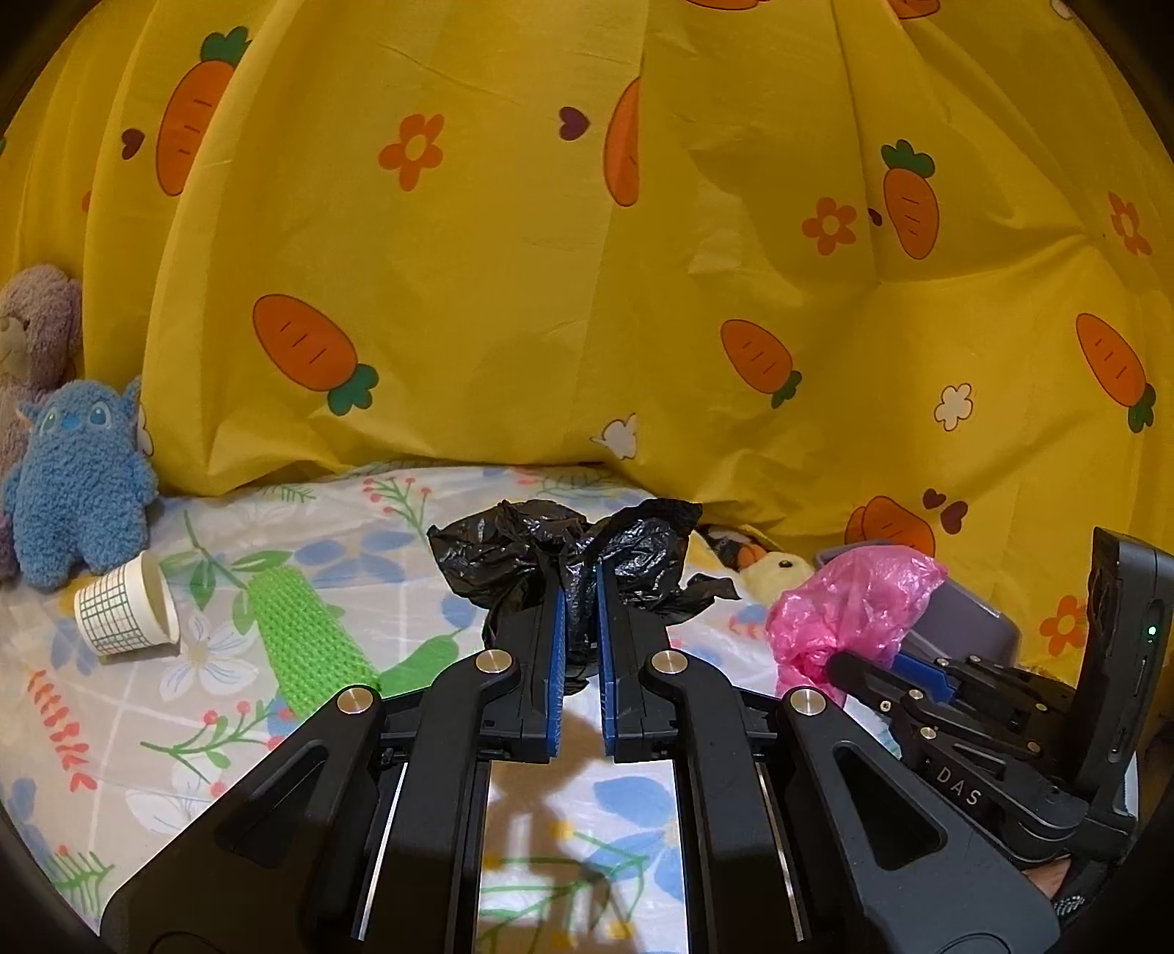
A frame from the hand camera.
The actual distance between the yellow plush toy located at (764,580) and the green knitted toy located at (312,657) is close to 48.3 centimeters.
